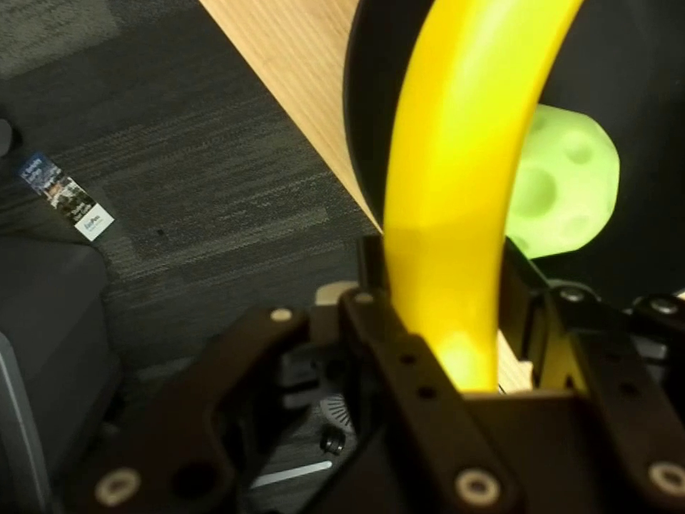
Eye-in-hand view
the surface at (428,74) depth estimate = 128 millimeters
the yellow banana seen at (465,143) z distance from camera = 128 millimeters
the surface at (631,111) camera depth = 231 millimeters
